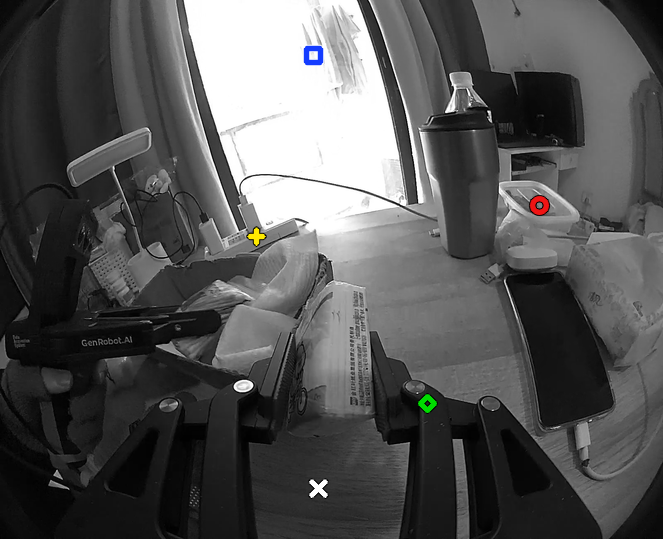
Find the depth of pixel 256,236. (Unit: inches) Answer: 18.2
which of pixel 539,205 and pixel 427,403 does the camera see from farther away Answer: pixel 539,205
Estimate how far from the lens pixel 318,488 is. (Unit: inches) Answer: 4.8
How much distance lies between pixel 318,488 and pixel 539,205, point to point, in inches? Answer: 17.2
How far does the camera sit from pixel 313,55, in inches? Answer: 45.8
